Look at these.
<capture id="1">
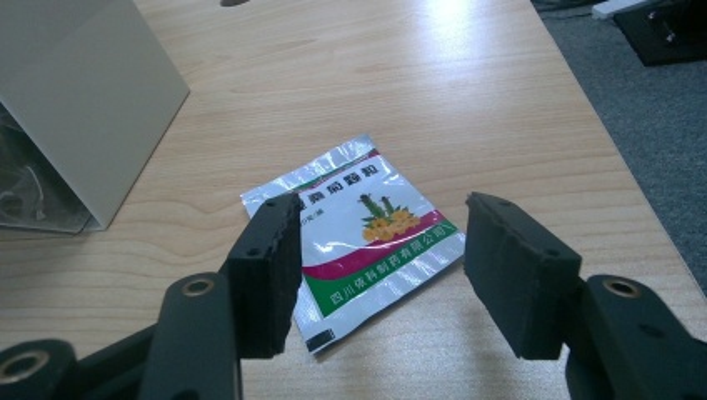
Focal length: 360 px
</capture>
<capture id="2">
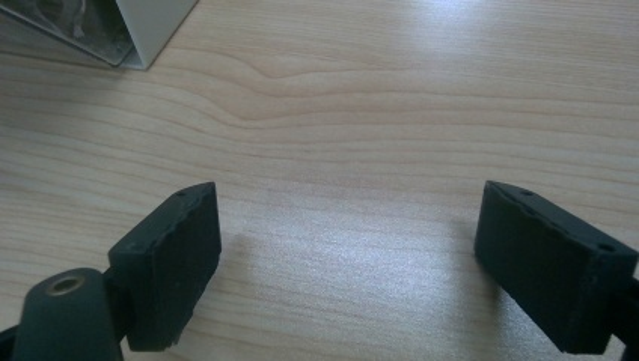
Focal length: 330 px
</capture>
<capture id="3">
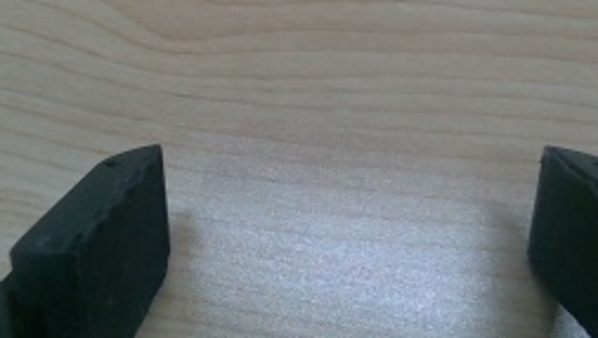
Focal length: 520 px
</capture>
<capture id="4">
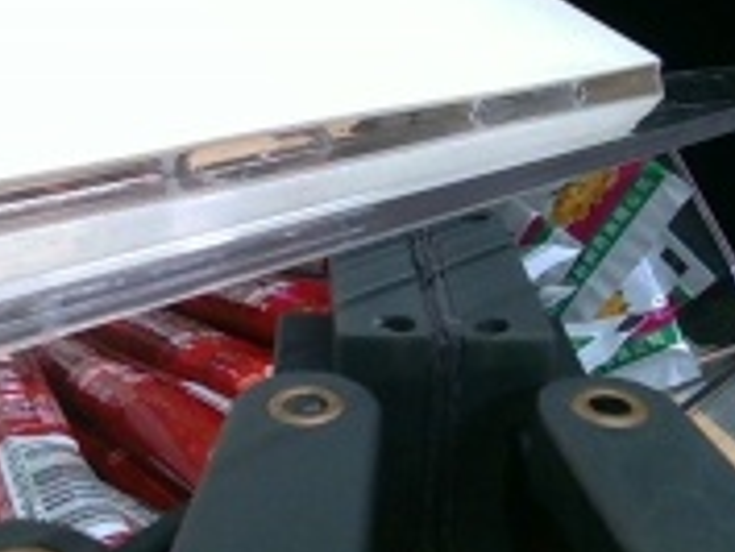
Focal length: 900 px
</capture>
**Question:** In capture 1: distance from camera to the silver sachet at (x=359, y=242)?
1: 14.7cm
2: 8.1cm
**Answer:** 1: 14.7cm

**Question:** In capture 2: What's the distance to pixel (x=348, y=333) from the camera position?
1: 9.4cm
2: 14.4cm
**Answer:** 1: 9.4cm

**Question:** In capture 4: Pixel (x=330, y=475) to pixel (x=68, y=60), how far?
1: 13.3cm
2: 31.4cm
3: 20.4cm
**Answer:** 1: 13.3cm

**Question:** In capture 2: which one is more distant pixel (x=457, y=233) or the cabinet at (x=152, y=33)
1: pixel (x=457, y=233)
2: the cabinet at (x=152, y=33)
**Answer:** 2: the cabinet at (x=152, y=33)

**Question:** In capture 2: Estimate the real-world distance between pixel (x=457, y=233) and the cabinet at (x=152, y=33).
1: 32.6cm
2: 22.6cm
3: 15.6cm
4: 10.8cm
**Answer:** 3: 15.6cm

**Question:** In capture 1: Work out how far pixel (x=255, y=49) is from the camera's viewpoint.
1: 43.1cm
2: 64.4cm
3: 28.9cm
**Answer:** 3: 28.9cm

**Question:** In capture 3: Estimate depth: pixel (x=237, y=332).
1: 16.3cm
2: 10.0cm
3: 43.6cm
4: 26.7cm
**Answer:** 2: 10.0cm

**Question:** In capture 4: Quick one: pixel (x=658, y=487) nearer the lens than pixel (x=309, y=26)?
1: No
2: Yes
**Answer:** 2: Yes

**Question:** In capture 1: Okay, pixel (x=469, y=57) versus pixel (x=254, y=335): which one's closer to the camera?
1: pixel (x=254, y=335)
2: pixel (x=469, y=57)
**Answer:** 1: pixel (x=254, y=335)

